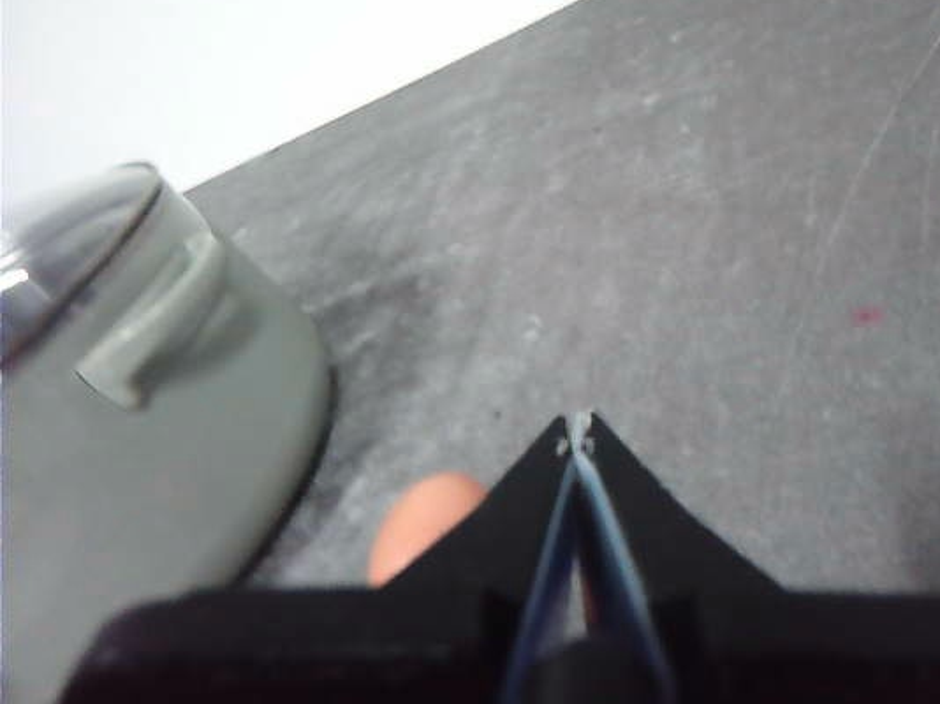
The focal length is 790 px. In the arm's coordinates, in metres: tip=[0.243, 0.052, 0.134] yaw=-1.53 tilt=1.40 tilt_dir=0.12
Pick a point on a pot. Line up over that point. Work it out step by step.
Pot: pixel (150, 409)
Spot straight below the gripper: below the image
Error right in the image ≈ -0.188 m
Error up in the image ≈ 0.128 m
Image right, in the arm's axes = (cos(yaw), sin(yaw)) = (cos(-1.53), sin(-1.53)) = (0.041, -0.999)
Image up, in the arm's axes = (-sin(yaw), cos(yaw)) = (0.999, 0.041)
Move = error right × image right + error up × image up = -0.188 × (0.041, -0.999) + 0.128 × (0.999, 0.041) = (0.120, 0.193) m
Target = tip + move = (0.243, 0.052) + (0.120, 0.193) = (0.363, 0.245) m
Distance to move = √(0.120² + 0.193²) = 0.227 m
Already lined up (within 0.02 m)? 0.227 ≥ 0.02, so no
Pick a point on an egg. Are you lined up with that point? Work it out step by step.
Egg: pixel (425, 523)
Spot straight below the gripper: below the image
Error right in the image ≈ -0.064 m
Error up in the image ≈ 0.042 m
Image right, in the arm's axes = (cos(yaw), sin(yaw)) = (cos(-1.53), sin(-1.53)) = (0.041, -0.999)
Image up, in the arm's axes = (-sin(yaw), cos(yaw)) = (0.999, 0.041)
Move = error right × image right + error up × image up = -0.064 × (0.041, -0.999) + 0.042 × (0.999, 0.041) = (0.039, 0.066) m
Target = tip + move = (0.243, 0.052) + (0.039, 0.066) = (0.282, 0.118) m
Distance to move = √(0.039² + 0.066²) = 0.077 m
Lined up (within 0.02 m)? 0.077 ≥ 0.02, so no
